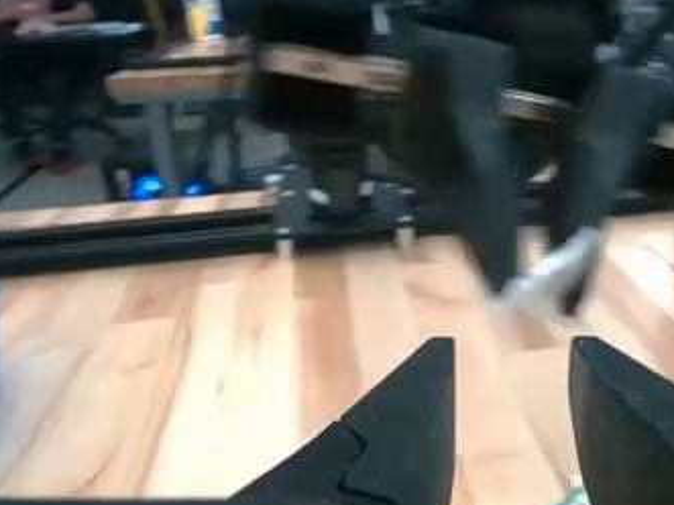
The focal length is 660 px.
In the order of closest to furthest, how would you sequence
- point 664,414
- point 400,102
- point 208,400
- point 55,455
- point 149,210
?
point 664,414, point 400,102, point 55,455, point 208,400, point 149,210

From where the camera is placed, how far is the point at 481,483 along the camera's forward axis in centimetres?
31.0

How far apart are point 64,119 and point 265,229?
3.744 meters

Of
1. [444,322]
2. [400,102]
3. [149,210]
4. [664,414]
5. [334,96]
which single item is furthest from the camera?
[149,210]

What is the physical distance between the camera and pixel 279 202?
25.77 inches

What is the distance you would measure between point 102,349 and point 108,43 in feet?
11.881

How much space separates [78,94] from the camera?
3.923 m

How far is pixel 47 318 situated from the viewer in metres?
0.531

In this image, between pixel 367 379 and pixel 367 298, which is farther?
pixel 367 298

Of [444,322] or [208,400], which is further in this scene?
[444,322]

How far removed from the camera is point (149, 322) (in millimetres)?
506

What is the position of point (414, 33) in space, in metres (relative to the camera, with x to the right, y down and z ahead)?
(0.023, -0.064, 0.192)

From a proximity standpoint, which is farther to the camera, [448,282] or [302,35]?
[448,282]

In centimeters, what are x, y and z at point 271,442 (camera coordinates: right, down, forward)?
(-3.3, 10.2, 36.2)

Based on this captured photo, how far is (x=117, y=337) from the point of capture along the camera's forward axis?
49.2 centimetres

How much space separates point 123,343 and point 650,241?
16.99 inches

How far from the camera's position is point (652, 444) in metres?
0.067

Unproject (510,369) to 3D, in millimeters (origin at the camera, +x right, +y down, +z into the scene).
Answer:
(107, 72, 395)

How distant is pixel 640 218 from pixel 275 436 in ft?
1.370

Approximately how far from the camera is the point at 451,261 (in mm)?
550

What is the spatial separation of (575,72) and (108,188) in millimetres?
2415

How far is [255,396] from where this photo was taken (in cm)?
40.3

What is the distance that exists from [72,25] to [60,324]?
3.687m
